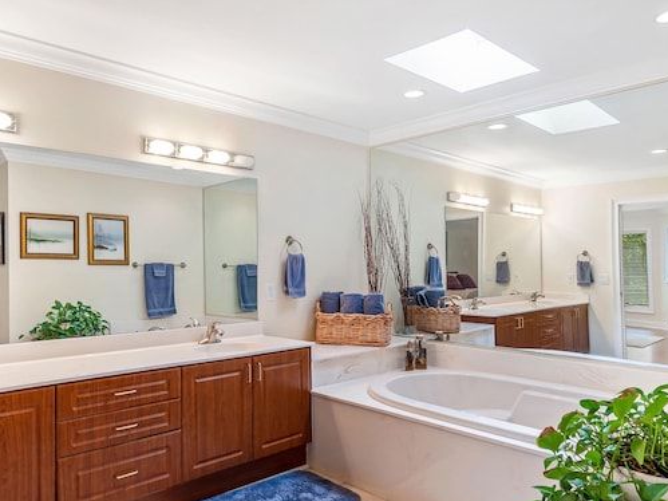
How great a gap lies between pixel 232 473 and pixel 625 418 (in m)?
2.35

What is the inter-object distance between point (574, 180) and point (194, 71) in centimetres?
242

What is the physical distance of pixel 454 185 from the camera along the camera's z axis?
3.83 meters

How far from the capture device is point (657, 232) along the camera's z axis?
2.84m

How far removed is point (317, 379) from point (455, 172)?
1.85 meters

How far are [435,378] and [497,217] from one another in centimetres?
121

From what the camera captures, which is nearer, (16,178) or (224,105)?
(16,178)

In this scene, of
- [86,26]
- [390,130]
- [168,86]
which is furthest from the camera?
[390,130]

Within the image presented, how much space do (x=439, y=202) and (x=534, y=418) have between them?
167 centimetres

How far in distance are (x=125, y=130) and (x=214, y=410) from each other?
5.41ft

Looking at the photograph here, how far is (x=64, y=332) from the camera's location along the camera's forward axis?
2491 mm

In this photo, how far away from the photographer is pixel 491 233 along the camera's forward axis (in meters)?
3.65

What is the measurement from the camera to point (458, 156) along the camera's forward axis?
378 centimetres

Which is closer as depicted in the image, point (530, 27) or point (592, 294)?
point (530, 27)

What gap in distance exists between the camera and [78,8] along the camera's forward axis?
210 cm

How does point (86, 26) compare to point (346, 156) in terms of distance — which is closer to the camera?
point (86, 26)

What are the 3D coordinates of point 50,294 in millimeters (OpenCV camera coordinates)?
(-1466, 225, 2454)

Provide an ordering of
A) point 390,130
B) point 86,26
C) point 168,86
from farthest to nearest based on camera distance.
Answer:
point 390,130, point 168,86, point 86,26

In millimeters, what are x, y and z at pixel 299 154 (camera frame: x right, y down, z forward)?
(-267, -720, 3738)

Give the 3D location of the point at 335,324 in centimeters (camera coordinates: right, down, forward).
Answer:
(1, 55, 365)

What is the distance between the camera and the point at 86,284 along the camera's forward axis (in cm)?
259

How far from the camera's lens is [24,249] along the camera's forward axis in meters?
2.38

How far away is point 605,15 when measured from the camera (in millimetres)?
2322
